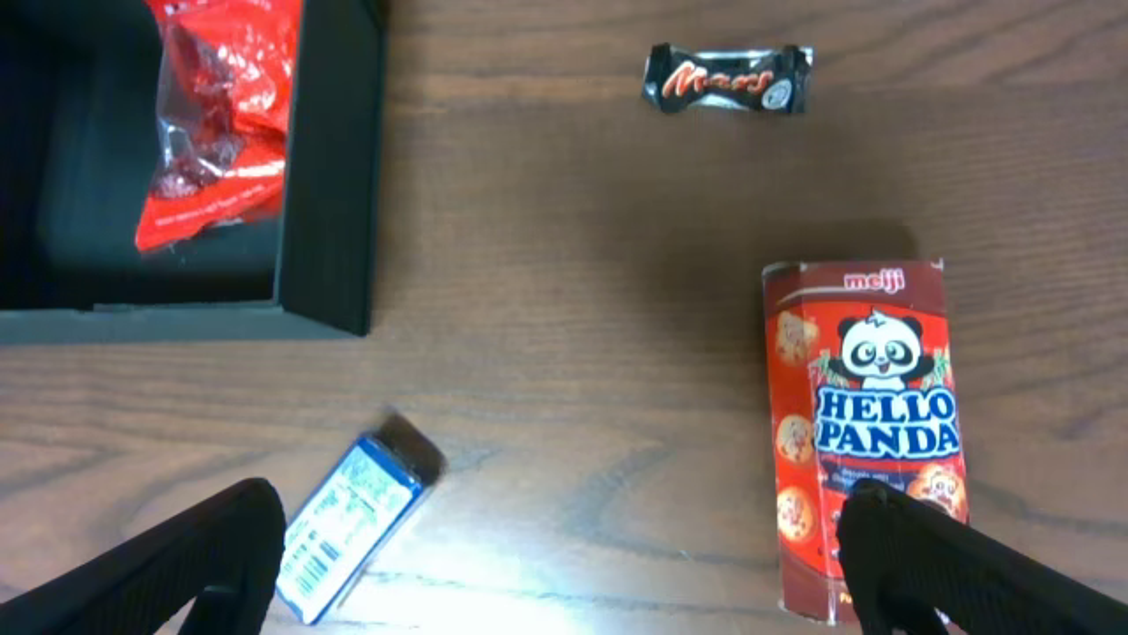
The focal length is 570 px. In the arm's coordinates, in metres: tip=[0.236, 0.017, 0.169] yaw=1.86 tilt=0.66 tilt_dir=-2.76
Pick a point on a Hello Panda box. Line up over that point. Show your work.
Hello Panda box: pixel (859, 362)
Spot straight below the gripper: (588, 473)
Gap right in the picture ≈ 0.111 m
Gap up in the picture ≈ 0.046 m
Picture right, in the arm's axes = (cos(yaw), sin(yaw)) = (cos(1.86), sin(1.86)) = (-0.285, 0.958)
Picture up, in the arm's axes = (-sin(yaw), cos(yaw)) = (-0.958, -0.285)
Move = gap right × picture right + gap up × picture up = 0.111 × (-0.285, 0.958) + 0.046 × (-0.958, -0.285) = (-0.076, 0.093) m
Target = tip + move = (0.236, 0.017) + (-0.076, 0.093) = (0.160, 0.110) m
Length of the move = √((-0.076)² + 0.093²) = 0.120 m
Lined up already (within 0.02 m)? 0.120 ≥ 0.02, so no
